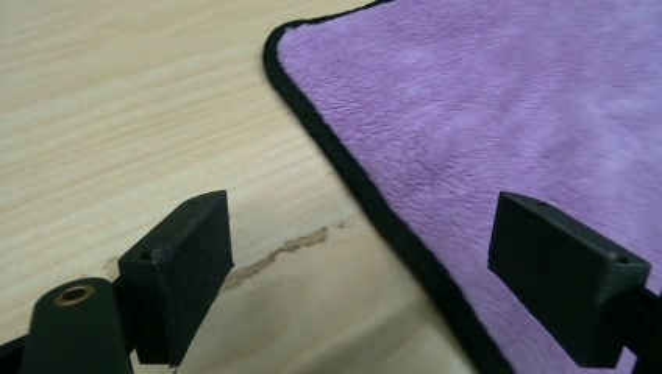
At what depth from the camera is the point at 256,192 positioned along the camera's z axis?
0.439 ft

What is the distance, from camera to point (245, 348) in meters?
0.107

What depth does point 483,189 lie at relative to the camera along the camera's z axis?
139 millimetres

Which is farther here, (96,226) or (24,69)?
(24,69)

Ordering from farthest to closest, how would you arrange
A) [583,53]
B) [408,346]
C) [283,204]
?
[583,53] > [283,204] > [408,346]

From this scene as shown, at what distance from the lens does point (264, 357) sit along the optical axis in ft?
0.347

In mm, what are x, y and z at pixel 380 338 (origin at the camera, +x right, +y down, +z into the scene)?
(17, 50, 110)

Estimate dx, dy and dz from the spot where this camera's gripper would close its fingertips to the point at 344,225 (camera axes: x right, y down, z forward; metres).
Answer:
(-0.005, 0.008, 0.017)

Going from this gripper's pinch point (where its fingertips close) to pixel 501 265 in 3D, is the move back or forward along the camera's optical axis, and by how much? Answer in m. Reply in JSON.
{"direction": "back", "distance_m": 0.021}

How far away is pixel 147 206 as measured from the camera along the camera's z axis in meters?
0.129

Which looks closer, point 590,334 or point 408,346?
point 590,334

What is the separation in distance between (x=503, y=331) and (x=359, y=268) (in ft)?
0.171

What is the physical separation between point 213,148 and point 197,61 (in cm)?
5.5

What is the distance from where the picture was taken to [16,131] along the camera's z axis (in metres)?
0.143

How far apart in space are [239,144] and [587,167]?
15.2cm

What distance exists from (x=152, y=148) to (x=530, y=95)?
0.178 meters

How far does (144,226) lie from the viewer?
0.409ft

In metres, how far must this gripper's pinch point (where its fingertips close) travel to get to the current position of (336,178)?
0.029

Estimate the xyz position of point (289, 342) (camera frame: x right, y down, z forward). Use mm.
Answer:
(-13, 50, 108)

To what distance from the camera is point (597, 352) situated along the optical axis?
6.6cm

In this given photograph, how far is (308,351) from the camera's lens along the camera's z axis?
10.7 cm

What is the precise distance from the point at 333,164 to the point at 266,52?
7.5 cm

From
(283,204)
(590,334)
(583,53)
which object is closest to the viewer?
(590,334)

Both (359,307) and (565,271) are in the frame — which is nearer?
(565,271)

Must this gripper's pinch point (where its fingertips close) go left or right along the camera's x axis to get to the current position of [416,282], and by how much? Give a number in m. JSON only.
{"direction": "right", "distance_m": 0.020}

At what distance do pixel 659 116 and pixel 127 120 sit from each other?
0.823ft

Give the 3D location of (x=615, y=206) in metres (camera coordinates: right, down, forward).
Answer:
(0.118, 0.008, 0.138)
